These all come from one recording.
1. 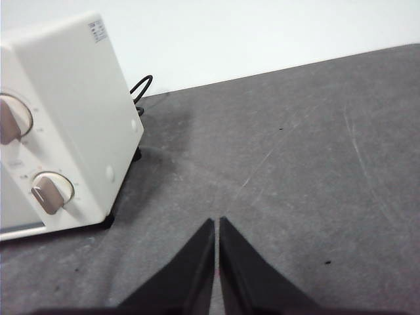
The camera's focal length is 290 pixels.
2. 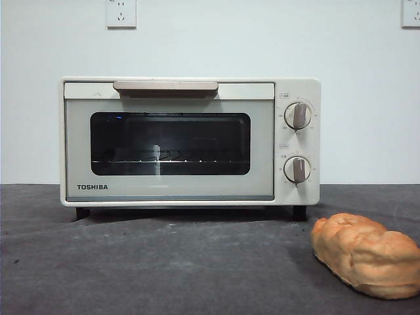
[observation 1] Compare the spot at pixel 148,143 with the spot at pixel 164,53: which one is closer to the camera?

The spot at pixel 148,143.

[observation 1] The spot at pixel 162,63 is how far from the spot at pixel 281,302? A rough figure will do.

0.68 m.

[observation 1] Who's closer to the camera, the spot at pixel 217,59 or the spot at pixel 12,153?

The spot at pixel 12,153.

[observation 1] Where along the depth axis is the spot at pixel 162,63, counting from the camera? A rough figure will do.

0.68 m.

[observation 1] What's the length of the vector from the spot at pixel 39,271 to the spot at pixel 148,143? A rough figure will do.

0.25 m.

